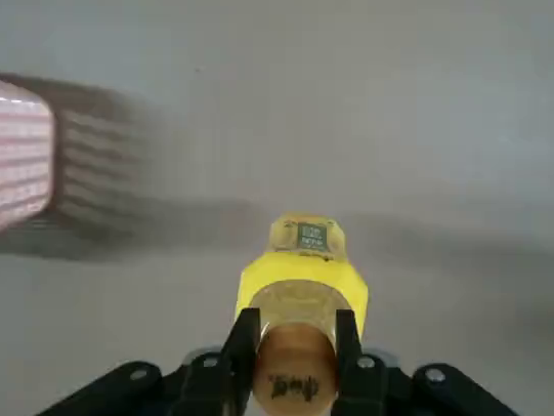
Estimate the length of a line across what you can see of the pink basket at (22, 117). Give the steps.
True size: about 15.4 cm
Edges: (22, 89), (22, 219)
Size in the image = 219 - 89 = 130 px
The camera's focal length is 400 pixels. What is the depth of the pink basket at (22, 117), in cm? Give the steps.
Depth = focal length * true size / size in the image = 400 * 15.4 / 130 = 47.4 cm
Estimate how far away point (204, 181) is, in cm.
49.7
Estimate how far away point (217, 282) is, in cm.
51.8
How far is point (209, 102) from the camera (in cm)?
48.4
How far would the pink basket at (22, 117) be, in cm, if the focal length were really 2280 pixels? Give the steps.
Depth = focal length * true size / size in the image = 2280 * 15.4 / 130 = 270.1 cm
